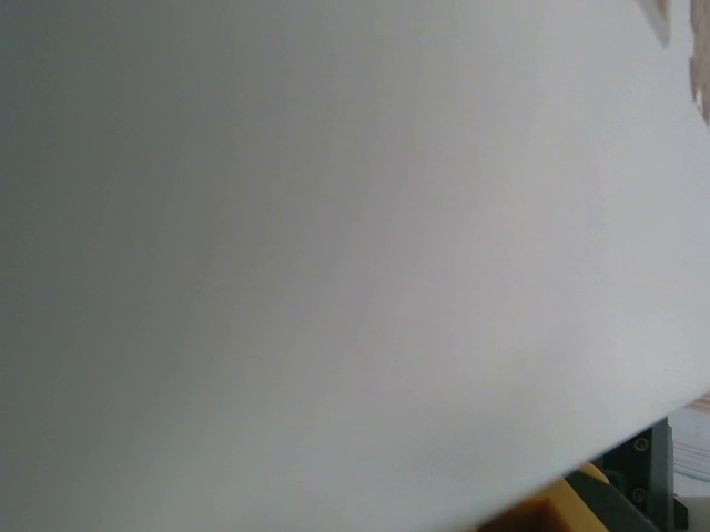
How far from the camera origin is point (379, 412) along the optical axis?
0.180ft

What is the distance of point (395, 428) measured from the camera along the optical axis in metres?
0.056

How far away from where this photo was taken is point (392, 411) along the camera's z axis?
0.056m
